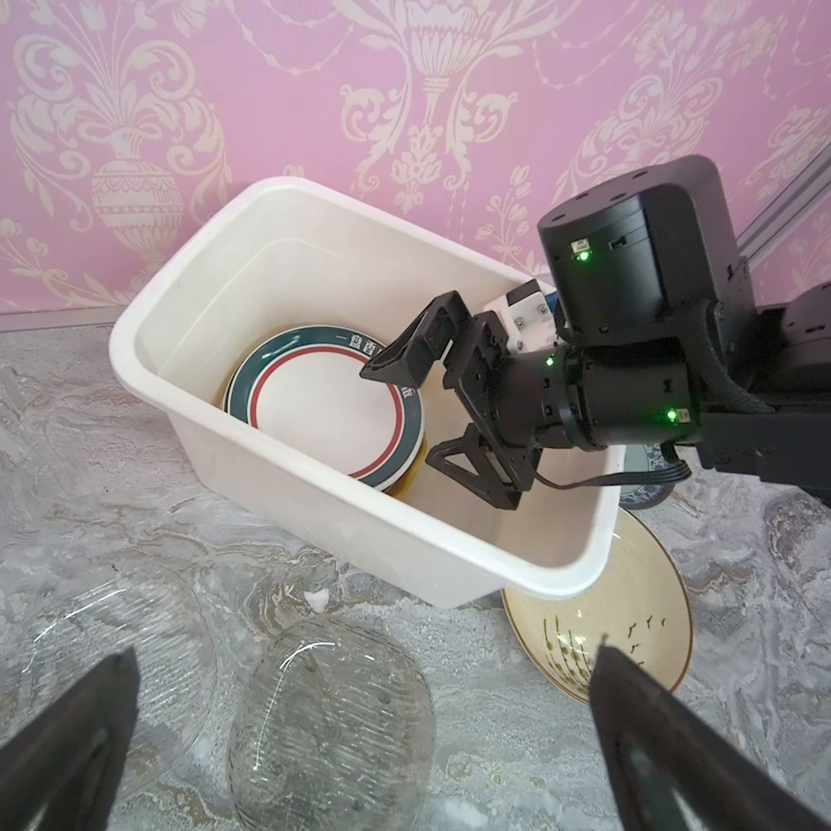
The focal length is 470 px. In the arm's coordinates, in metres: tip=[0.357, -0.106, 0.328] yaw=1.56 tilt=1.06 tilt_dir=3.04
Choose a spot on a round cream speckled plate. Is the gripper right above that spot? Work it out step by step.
Round cream speckled plate: pixel (634, 613)
Where the gripper would land: (291, 726)
Gap right in the image ≈ 0.309 m
Gap up in the image ≈ 0.080 m
Image right, in the arm's axes = (cos(yaw), sin(yaw)) = (cos(1.56), sin(1.56)) = (0.011, 1.000)
Image up, in the arm's axes = (-sin(yaw), cos(yaw)) = (-1.000, 0.011)
Move = gap right × image right + gap up × image up = 0.309 × (0.011, 1.000) + 0.080 × (-1.000, 0.011) = (-0.077, 0.310) m
Goal = tip + move = (0.357, -0.106) + (-0.077, 0.310) = (0.280, 0.204) m
Distance to move = √((-0.077)² + 0.310²) = 0.319 m
Lined up (within 0.02 m)? 0.319 ≥ 0.02, so no
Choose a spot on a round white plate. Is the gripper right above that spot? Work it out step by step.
Round white plate: pixel (297, 390)
Where the gripper would land: (291, 726)
Gap right in the image ≈ -0.016 m
Gap up in the image ≈ 0.253 m
Image right, in the arm's axes = (cos(yaw), sin(yaw)) = (cos(1.56), sin(1.56)) = (0.011, 1.000)
Image up, in the arm's axes = (-sin(yaw), cos(yaw)) = (-1.000, 0.011)
Move = gap right × image right + gap up × image up = -0.016 × (0.011, 1.000) + 0.253 × (-1.000, 0.011) = (-0.253, -0.013) m
Goal = tip + move = (0.357, -0.106) + (-0.253, -0.013) = (0.104, -0.119) m
Distance to move = √((-0.253)² + (-0.013)²) = 0.253 m
Lined up (within 0.02 m)? 0.253 ≥ 0.02, so no
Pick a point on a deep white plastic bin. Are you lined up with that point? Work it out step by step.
Deep white plastic bin: pixel (297, 255)
Where the gripper would land: (291, 726)
Gap right in the image ≈ -0.027 m
Gap up in the image ≈ 0.345 m
Image right, in the arm's axes = (cos(yaw), sin(yaw)) = (cos(1.56), sin(1.56)) = (0.011, 1.000)
Image up, in the arm's axes = (-sin(yaw), cos(yaw)) = (-1.000, 0.011)
Move = gap right × image right + gap up × image up = -0.027 × (0.011, 1.000) + 0.345 × (-1.000, 0.011) = (-0.345, -0.023) m
Goal = tip + move = (0.357, -0.106) + (-0.345, -0.023) = (0.012, -0.129) m
Distance to move = √((-0.345)² + (-0.023)²) = 0.346 m
Lined up (within 0.02 m)? 0.346 ≥ 0.02, so no
